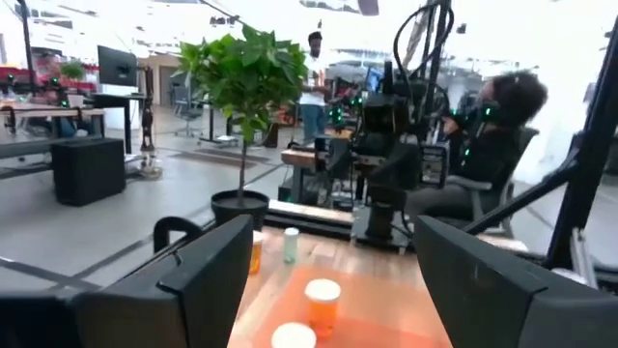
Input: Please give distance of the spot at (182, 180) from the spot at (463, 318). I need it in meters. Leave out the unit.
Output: 4.42
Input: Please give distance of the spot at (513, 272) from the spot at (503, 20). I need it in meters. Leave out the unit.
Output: 4.99
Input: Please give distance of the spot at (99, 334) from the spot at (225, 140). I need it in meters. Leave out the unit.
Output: 6.27
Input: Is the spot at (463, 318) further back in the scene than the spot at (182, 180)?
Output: no
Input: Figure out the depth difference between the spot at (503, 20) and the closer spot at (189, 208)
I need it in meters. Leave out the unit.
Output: 0.72
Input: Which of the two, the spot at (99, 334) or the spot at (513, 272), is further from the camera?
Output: spot at (513, 272)
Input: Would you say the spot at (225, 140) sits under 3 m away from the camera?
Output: no
